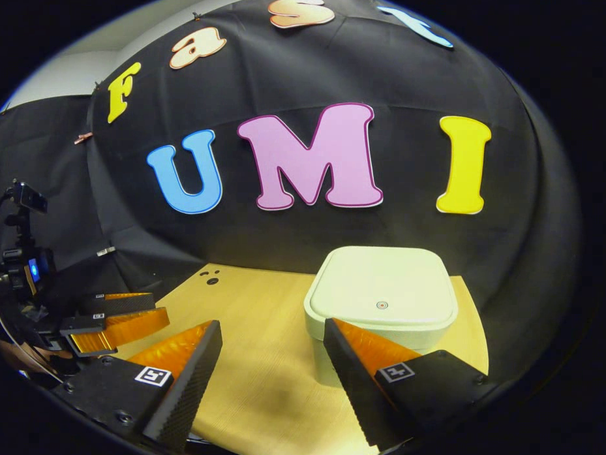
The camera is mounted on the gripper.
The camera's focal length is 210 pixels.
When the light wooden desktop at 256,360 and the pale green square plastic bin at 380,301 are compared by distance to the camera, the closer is the pale green square plastic bin.
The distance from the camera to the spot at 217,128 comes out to 51 cm.
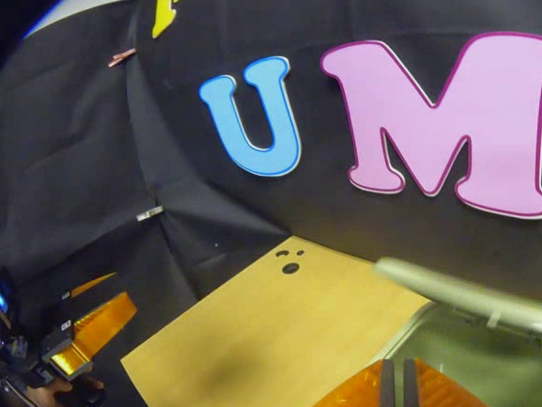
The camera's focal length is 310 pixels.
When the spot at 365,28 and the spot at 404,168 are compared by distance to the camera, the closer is the spot at 365,28.
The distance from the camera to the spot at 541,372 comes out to 19 cm.
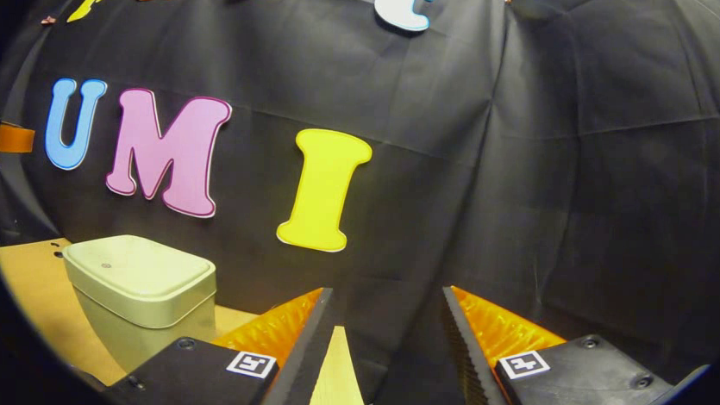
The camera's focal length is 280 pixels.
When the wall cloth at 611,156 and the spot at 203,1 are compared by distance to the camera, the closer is the wall cloth at 611,156.
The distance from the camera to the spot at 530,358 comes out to 7 cm.
